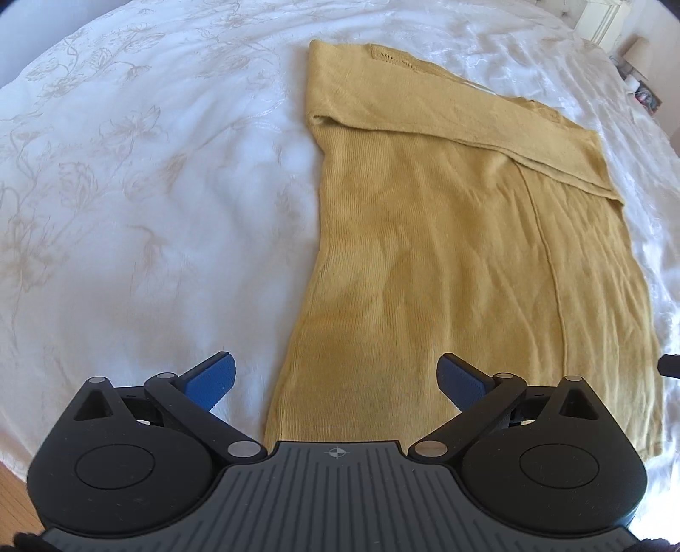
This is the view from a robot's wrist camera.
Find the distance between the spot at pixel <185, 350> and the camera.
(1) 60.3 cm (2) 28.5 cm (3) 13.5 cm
3
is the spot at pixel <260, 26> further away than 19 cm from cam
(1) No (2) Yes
2
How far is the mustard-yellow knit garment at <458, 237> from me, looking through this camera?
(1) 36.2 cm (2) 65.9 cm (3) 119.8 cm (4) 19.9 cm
4
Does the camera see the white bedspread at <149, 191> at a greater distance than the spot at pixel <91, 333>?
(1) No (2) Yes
2
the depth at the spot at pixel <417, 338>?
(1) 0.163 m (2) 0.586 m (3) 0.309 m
1
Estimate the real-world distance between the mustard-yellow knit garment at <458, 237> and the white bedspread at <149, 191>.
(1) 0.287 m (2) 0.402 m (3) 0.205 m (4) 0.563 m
3
